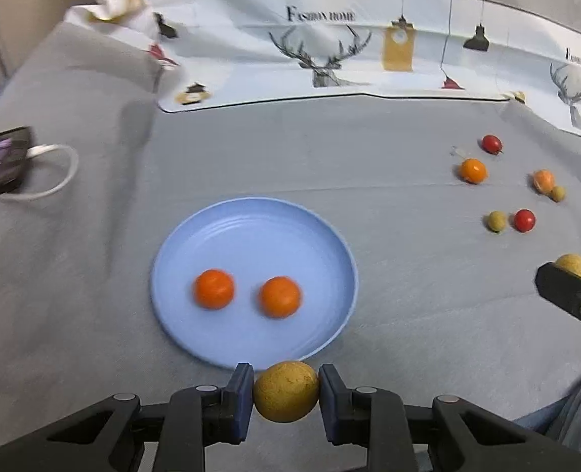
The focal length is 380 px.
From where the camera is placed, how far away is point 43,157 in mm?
277

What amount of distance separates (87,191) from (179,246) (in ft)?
0.37

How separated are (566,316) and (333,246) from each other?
312mm

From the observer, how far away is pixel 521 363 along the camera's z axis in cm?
33.5

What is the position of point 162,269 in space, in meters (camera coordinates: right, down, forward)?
(-0.126, 0.031, 0.358)

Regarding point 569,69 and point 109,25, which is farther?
point 569,69

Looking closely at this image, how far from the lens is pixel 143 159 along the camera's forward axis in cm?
47.3

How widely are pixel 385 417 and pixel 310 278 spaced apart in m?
0.30

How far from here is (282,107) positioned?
586 mm

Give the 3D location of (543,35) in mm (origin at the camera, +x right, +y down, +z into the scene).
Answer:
(534, -450, 587)

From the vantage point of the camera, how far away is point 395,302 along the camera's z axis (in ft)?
1.24

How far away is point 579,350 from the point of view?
1.125ft

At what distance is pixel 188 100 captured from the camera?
0.59 m

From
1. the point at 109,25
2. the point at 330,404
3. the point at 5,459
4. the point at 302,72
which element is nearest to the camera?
the point at 5,459

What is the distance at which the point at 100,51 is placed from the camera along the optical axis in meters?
0.39

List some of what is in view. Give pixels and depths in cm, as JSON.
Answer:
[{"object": "blue plate", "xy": [329, 252], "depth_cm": 39.2}, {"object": "yellow fruit", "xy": [573, 263], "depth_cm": 16.2}, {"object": "grey bed cover", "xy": [298, 145], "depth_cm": 52.7}, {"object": "yellow-brown round fruit", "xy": [286, 392], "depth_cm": 12.3}]

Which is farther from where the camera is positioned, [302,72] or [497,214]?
[302,72]

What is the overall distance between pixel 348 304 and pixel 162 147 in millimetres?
342
